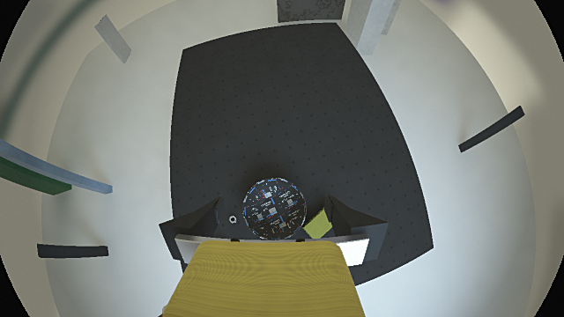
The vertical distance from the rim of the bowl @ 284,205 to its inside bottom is 2.2 inches.
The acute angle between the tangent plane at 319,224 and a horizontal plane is 0°.
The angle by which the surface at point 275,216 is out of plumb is 90°.
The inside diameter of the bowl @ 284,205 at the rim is 6.2 inches.
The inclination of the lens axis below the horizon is 72°.
